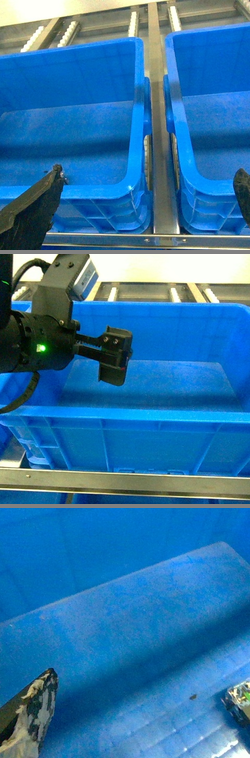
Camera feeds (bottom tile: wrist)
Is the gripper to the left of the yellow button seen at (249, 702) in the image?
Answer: yes
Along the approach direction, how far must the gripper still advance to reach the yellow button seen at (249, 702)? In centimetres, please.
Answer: 9.0 cm
